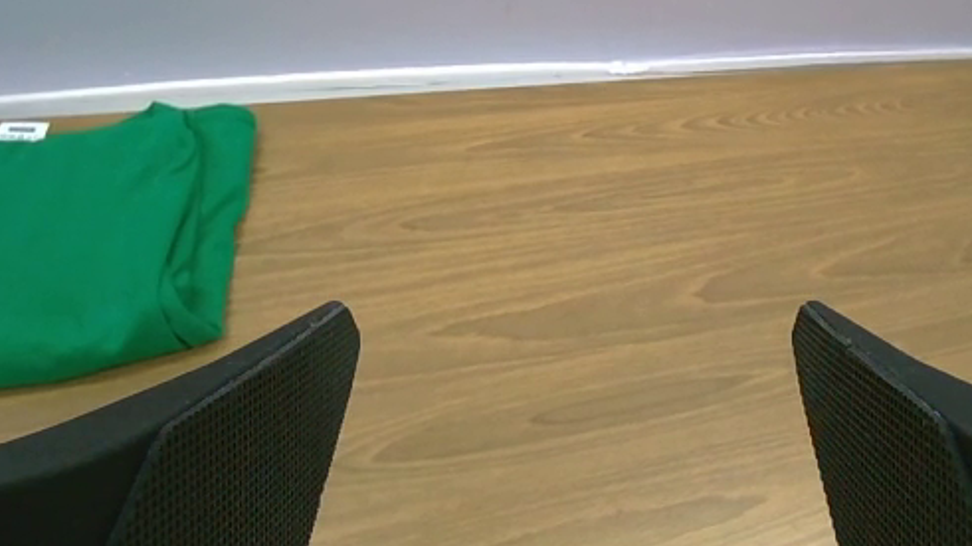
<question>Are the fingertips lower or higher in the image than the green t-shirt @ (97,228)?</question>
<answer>Lower</answer>
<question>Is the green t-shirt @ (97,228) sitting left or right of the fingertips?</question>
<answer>Left</answer>
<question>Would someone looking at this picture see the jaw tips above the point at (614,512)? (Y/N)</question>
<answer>Y</answer>
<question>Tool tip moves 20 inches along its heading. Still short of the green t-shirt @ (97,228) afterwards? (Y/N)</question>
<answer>N</answer>
